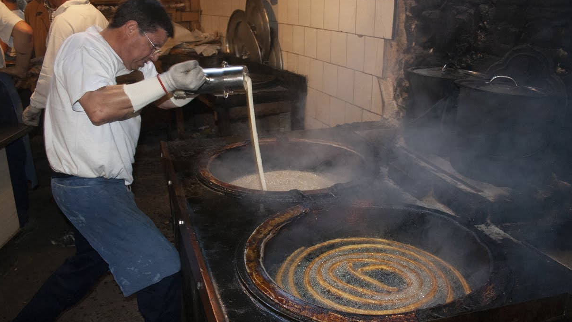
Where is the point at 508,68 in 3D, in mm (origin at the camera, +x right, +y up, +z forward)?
(1183, 491, 2304)

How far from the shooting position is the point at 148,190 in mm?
4915

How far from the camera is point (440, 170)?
7.20ft

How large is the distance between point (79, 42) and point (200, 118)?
4551 mm

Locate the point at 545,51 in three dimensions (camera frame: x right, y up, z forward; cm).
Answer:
(126, 53, 210)

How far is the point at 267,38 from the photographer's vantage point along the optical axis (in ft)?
16.7

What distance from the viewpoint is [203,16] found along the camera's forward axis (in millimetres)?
8176

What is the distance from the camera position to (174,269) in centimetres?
216

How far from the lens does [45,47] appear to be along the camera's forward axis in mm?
4799

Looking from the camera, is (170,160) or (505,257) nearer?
(505,257)

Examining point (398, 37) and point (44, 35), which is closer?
point (398, 37)

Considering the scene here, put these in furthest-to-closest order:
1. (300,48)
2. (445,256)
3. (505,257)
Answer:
(300,48) → (445,256) → (505,257)

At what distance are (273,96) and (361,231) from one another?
281 cm

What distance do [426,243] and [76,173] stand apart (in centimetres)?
173

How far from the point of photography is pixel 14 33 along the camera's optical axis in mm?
4044

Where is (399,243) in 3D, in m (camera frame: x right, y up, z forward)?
(0.53, -0.38, 2.02)

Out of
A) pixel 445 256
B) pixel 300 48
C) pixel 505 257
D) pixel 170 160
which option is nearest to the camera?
pixel 505 257

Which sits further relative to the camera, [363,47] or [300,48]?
[300,48]

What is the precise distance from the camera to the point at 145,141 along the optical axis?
6656mm

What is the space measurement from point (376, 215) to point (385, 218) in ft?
0.15

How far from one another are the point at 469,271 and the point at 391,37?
6.11 feet

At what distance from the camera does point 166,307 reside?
218 cm

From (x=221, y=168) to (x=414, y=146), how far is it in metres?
1.21
